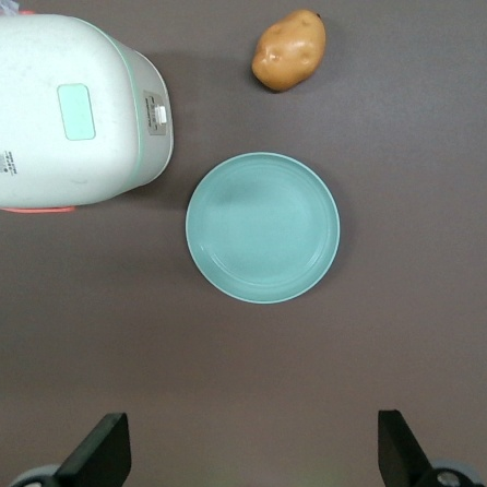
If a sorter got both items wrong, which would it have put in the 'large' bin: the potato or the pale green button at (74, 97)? The pale green button.
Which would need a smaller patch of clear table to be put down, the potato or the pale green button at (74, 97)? The pale green button.
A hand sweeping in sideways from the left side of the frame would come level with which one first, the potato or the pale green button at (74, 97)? The pale green button.
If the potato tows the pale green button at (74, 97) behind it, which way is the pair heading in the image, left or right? Right.
